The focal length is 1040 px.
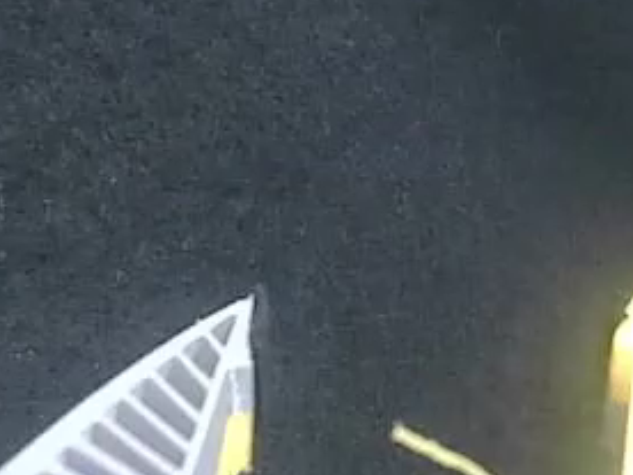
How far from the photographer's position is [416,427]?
226 millimetres

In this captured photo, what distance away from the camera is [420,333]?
0.778ft

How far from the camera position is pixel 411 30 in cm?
27.3

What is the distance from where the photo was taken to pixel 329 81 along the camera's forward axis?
250 millimetres

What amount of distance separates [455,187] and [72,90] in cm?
9.9

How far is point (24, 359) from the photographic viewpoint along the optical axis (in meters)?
0.187

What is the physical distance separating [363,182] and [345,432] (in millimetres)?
60

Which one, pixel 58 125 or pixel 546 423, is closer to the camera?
pixel 58 125

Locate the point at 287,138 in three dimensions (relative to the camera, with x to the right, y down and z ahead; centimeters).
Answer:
(-0.7, -2.2, 23.6)

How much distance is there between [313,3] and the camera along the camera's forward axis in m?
0.257

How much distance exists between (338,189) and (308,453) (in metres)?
0.061

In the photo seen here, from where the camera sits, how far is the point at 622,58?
325 mm

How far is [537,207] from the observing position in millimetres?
275

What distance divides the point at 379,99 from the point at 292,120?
0.029 meters

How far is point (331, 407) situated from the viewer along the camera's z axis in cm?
21.7

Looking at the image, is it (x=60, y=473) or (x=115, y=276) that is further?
(x=115, y=276)

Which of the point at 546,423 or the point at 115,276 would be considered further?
the point at 546,423

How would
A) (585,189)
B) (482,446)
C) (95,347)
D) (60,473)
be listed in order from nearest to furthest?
1. (60,473)
2. (95,347)
3. (482,446)
4. (585,189)

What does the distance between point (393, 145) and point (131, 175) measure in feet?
0.232

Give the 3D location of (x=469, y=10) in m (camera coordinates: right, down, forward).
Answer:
(0.043, -0.064, 0.290)

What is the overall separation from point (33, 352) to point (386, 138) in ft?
0.338

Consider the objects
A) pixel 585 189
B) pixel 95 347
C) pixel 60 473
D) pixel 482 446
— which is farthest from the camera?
pixel 585 189

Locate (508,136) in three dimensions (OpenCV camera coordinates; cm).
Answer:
(5.2, -2.7, 27.9)
